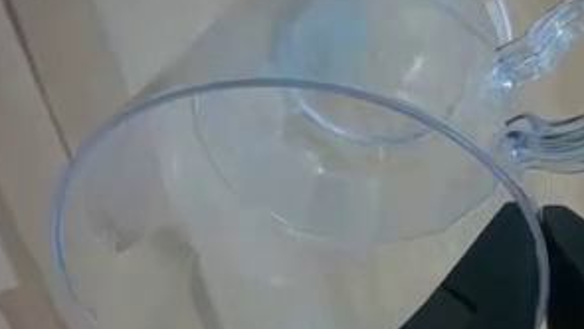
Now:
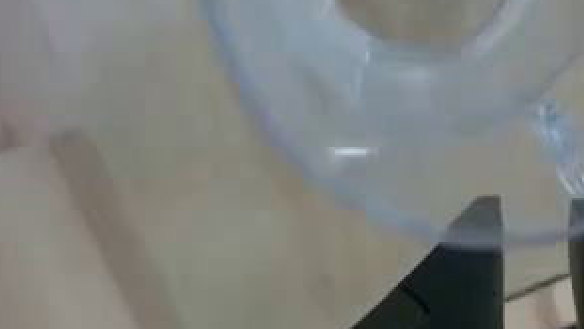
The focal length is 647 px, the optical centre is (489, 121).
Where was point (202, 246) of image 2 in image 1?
out of view
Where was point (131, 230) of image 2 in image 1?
[223, 319]
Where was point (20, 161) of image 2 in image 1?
[140, 258]
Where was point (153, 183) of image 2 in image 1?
[243, 279]
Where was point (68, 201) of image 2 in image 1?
[174, 292]
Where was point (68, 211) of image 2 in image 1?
[174, 300]
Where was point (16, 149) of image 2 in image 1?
[137, 248]
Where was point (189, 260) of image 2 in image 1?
out of view
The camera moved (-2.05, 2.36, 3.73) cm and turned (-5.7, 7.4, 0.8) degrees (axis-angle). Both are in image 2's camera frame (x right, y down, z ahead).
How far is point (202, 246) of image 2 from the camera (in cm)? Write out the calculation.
In image 1: out of view, so can't triangulate
Estimated depth ~ 29.9 cm
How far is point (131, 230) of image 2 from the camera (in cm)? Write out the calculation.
In image 1: (223, 319)
Lens distortion: small
Corrected for the turn = (223, 319) rotated by (5.7, -7.4, -0.8) degrees = (130, 265)
Disparity in y = 265 - 230 = 35 px
Pixels from centre = 265 - 121 = 144 px
Depth = (focal length * move down - pixels from centre * move ahead) / disparity = (647 * 2.36 - 144 * 3.73) / 35 = (1526.92 - 537.12) / 35 = 989.8 / 35 = 28.3 cm
